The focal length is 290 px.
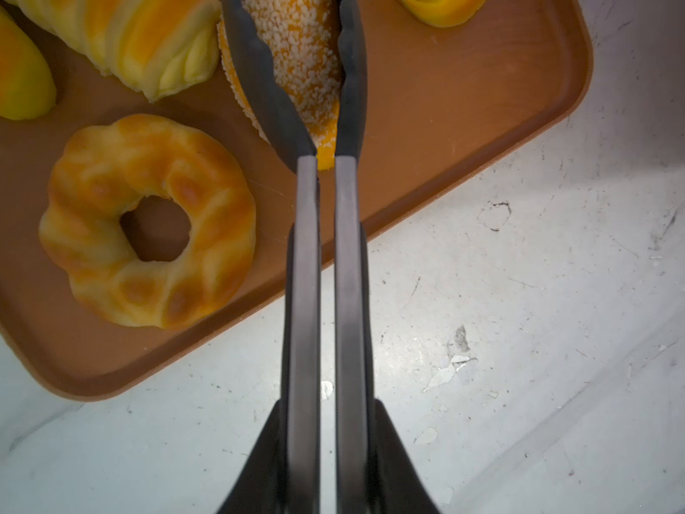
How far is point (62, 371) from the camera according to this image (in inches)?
6.44

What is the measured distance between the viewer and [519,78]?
19.5cm

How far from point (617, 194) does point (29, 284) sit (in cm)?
38.9

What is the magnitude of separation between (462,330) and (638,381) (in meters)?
0.159

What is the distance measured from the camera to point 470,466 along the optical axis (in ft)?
0.731

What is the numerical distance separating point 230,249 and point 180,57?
88 millimetres

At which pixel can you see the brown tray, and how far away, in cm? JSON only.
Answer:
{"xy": [460, 111], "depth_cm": 19.1}

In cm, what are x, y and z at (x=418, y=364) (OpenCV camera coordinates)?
(5.3, 7.0, 20.7)

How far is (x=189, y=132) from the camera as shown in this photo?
0.469ft

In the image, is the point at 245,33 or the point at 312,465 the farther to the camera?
the point at 245,33

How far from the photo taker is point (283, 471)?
66mm

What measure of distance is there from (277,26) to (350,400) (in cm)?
11.7

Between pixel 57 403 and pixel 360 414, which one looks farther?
pixel 57 403

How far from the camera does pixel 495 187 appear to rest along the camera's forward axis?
0.204m

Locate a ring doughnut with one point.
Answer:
(148, 222)

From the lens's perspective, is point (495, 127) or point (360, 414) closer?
point (360, 414)

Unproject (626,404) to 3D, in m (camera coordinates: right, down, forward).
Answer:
(0.225, 0.110, 0.242)

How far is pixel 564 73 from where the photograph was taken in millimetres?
199

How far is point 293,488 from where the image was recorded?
0.062 m
